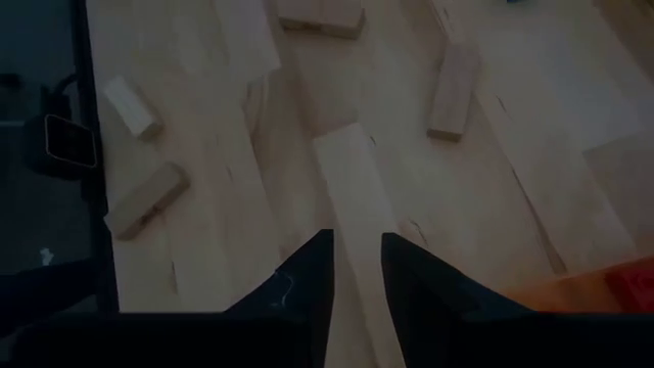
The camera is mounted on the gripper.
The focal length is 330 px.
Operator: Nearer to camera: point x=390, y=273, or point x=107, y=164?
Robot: point x=390, y=273
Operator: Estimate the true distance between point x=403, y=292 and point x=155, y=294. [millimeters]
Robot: around 255 mm
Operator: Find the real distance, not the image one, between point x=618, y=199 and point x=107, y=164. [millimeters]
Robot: around 418 mm
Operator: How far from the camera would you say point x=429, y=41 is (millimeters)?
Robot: around 279 mm
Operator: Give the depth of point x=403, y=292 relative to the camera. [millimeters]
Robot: around 84 mm
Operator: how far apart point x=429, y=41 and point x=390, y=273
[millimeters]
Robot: around 244 mm
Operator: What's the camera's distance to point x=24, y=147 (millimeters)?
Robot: around 273 mm
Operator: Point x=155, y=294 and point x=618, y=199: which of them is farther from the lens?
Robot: point x=155, y=294
